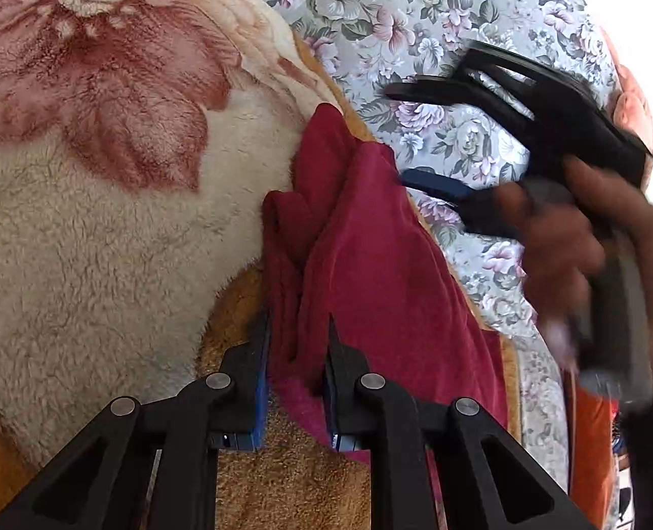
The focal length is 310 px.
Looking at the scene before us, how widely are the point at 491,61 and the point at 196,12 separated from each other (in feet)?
0.67

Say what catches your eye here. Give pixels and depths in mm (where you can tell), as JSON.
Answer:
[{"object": "dark red small garment", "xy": [362, 243]}, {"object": "big pink flower", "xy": [64, 129], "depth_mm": 66}]

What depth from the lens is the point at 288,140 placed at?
0.19 m

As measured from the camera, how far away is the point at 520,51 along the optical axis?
343mm

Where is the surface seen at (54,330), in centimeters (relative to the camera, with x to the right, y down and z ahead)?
(-7.0, 1.9, 5.7)

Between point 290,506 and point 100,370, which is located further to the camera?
point 290,506

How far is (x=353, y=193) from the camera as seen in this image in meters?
0.16

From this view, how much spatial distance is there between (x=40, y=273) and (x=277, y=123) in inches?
6.62

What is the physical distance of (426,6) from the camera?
1.031 ft

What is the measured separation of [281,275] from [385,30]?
0.38 meters

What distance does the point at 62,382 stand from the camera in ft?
0.18

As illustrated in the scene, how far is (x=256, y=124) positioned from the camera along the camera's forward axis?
166mm

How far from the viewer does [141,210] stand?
8.8cm

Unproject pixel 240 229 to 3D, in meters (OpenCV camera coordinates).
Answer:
(-0.036, -0.015, 0.127)

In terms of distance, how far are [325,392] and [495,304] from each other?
1.910 ft

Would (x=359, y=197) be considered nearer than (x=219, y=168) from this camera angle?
No

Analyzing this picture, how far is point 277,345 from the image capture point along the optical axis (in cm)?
10.7

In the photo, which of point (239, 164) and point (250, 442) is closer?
point (250, 442)
